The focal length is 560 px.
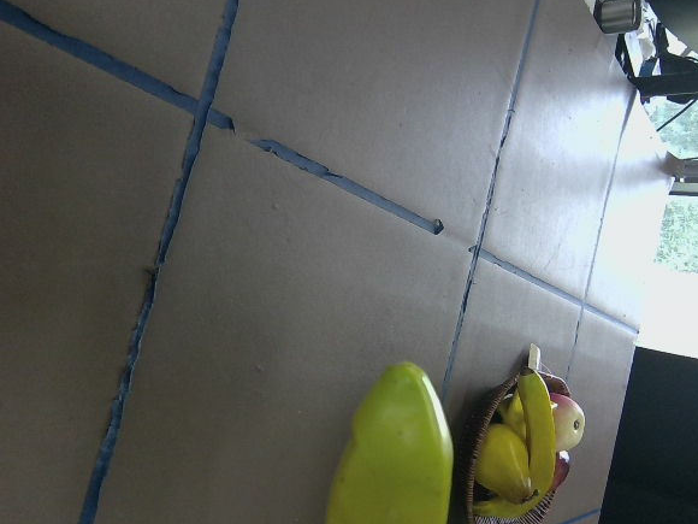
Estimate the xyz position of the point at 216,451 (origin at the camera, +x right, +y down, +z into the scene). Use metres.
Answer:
(-0.098, 0.139, 0.409)

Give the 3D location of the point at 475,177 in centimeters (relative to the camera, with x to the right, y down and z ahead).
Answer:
(14.4, -9.6, 63.8)

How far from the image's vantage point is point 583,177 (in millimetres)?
885

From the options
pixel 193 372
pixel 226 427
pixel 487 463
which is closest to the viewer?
pixel 193 372

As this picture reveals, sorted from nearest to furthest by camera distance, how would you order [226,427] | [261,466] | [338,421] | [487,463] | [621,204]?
[226,427]
[261,466]
[338,421]
[487,463]
[621,204]

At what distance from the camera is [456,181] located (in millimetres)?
608

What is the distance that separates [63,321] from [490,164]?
1.626ft

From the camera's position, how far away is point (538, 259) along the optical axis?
0.798 meters

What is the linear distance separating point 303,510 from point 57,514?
22.1 centimetres

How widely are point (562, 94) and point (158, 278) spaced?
65.0 cm

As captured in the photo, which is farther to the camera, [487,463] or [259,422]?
[487,463]

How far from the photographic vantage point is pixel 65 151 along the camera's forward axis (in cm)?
30.5

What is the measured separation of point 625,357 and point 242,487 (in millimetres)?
1035

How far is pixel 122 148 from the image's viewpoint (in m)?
0.329

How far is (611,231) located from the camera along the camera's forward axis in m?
1.028

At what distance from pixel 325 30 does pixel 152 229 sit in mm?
210

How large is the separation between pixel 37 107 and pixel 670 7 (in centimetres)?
104.8

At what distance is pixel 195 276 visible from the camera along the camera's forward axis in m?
0.377

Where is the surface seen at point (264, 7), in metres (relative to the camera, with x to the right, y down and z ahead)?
(-0.059, -0.176, 0.391)

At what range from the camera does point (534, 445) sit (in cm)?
65.5

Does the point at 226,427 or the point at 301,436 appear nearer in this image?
the point at 226,427

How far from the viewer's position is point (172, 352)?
371 millimetres

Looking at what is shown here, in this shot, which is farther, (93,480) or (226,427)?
(226,427)
